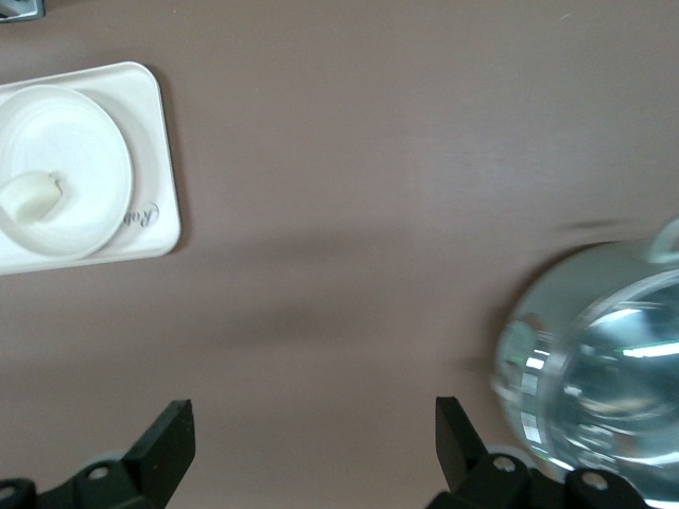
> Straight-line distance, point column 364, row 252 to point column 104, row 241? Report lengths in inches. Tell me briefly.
Approximately 12.2 in.
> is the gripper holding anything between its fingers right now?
no, there's nothing between the fingers.
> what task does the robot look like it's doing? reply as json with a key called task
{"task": "probably moving the small white item between the dish and the pot"}
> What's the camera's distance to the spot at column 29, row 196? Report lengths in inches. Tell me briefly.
19.0 in from the camera.
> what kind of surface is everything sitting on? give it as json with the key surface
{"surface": "plain brownish-grey tabletop"}
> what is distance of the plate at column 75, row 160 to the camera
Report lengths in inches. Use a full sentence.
The camera is 19.0 in from the plate at column 75, row 160.
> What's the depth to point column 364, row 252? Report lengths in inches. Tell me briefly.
It's about 18.0 in away.
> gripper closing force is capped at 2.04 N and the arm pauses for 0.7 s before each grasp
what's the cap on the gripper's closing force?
the closing force is capped at 2.04 N.
